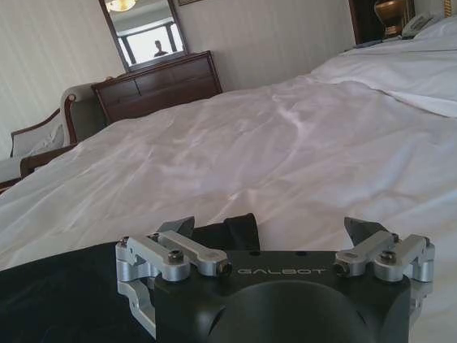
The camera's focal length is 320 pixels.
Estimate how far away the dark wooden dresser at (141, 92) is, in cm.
300.1
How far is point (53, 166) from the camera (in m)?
0.999
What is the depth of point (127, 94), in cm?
298.3
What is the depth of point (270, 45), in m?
3.424
